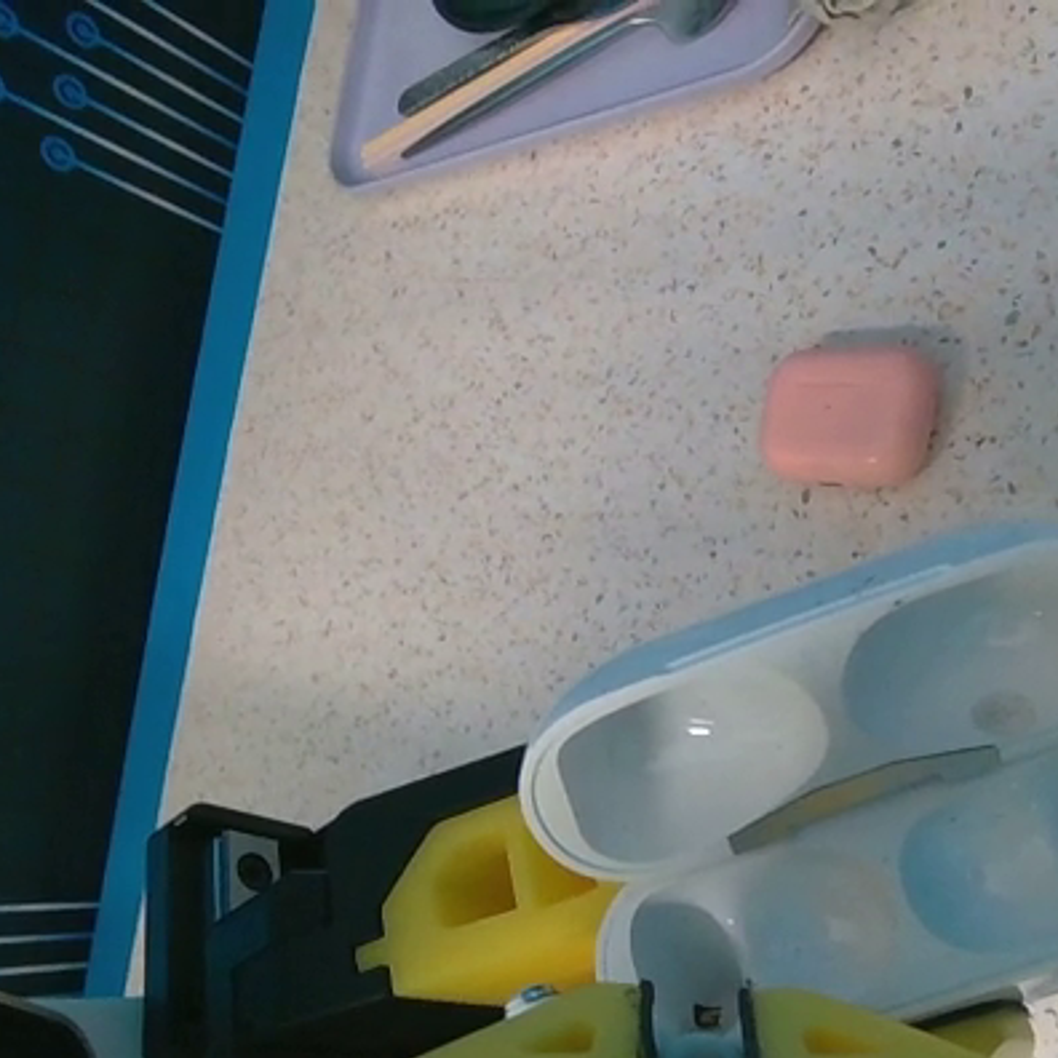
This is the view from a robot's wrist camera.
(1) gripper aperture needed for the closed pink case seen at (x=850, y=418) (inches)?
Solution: 2.3 inches.
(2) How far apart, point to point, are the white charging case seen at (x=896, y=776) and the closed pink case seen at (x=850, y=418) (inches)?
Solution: 9.7 inches.
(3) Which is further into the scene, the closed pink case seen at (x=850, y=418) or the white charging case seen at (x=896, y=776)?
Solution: The closed pink case.
